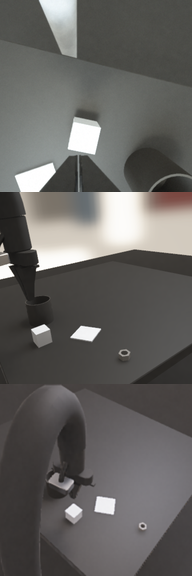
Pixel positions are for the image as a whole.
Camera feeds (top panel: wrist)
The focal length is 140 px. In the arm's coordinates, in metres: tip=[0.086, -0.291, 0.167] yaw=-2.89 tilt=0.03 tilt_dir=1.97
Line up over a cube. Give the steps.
Cube: pixel (84, 135)
Going straight down, the gripper lands at: (77, 128)
Error right in the image ≈ 0.010 m
Error up in the image ≈ -0.012 m
Image right, in the arm's axes = (cos(yaw), sin(yaw)) = (cos(-2.89), sin(-2.89)) = (-0.969, -0.249)
Image up, in the arm's axes = (-sin(yaw), cos(yaw)) = (0.249, -0.969)
Move = error right · image right + error up · image up = 0.010 · (-0.969, -0.249) + (-0.012) · (0.249, -0.969) = (-0.013, 0.009) m
Goal = tip + move = (0.086, -0.291) + (-0.013, 0.009) = (0.073, -0.282) m
Length of the move = √((-0.013)² + 0.009²) = 0.016 m
Lined up already (within 0.02 m)? 0.016 < 0.02, so yes
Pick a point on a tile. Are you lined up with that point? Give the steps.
Tile: pixel (35, 178)
Going straight down, the gripper lands at: (77, 128)
Error right in the image ≈ -0.078 m
Error up in the image ≈ -0.101 m
Image right, in the arm's axes = (cos(yaw), sin(yaw)) = (cos(-2.89), sin(-2.89)) = (-0.969, -0.249)
Image up, in the arm's axes = (-sin(yaw), cos(yaw)) = (0.249, -0.969)
Move = error right · image right + error up · image up = -0.078 · (-0.969, -0.249) + (-0.101) · (0.249, -0.969) = (0.050, 0.117) m
Goal = tip + move = (0.086, -0.291) + (0.050, 0.117) = (0.136, -0.174) m
Length of the move = √(0.050² + 0.117²) = 0.127 m
Lined up (within 0.02 m)? 0.127 ≥ 0.02, so no
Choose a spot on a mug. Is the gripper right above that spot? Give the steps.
Mug: pixel (156, 170)
Going straight down, the gripper lands at: (77, 128)
Error right in the image ≈ 0.109 m
Error up in the image ≈ -0.056 m
Image right, in the arm's axes = (cos(yaw), sin(yaw)) = (cos(-2.89), sin(-2.89)) = (-0.969, -0.249)
Image up, in the arm's axes = (-sin(yaw), cos(yaw)) = (0.249, -0.969)
Move = error right · image right + error up · image up = 0.109 · (-0.969, -0.249) + (-0.056) · (0.249, -0.969) = (-0.120, 0.027) m
Goal = tip + move = (0.086, -0.291) + (-0.120, 0.027) = (-0.034, -0.264) m
Length of the move = √((-0.120)² + 0.027²) = 0.123 m
Lined up (within 0.02 m)? 0.123 ≥ 0.02, so no
